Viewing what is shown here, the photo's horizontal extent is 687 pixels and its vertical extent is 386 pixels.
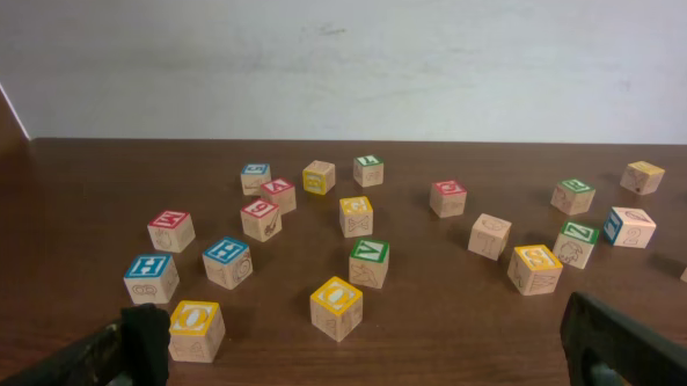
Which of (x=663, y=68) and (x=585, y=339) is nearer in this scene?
(x=585, y=339)

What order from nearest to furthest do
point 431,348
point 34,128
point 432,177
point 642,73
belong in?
point 431,348
point 432,177
point 642,73
point 34,128

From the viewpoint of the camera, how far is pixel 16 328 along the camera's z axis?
1.010 feet

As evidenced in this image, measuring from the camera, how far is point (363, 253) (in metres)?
0.34

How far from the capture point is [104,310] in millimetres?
323

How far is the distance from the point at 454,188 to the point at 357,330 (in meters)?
0.21

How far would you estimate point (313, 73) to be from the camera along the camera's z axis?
22.90 inches

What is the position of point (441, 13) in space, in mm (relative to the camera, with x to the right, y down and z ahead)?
(141, -257, 531)

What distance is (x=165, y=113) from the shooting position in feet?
2.04

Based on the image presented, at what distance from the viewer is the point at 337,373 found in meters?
0.27

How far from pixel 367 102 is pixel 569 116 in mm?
330

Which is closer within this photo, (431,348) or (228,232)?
(431,348)

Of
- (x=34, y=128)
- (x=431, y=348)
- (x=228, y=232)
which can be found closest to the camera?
(x=431, y=348)

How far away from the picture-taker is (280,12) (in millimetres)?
539

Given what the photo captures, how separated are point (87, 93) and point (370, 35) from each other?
46.1 centimetres

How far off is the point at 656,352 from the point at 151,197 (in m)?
0.51

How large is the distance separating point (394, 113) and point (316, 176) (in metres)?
0.21

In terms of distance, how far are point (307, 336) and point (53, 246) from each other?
0.30m

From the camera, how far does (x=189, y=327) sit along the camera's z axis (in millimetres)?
267

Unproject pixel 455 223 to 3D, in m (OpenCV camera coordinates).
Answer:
(0.129, 0.034, 0.429)

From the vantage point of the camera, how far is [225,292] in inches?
13.35

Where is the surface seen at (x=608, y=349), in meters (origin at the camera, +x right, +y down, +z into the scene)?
(0.053, 0.031, 0.074)
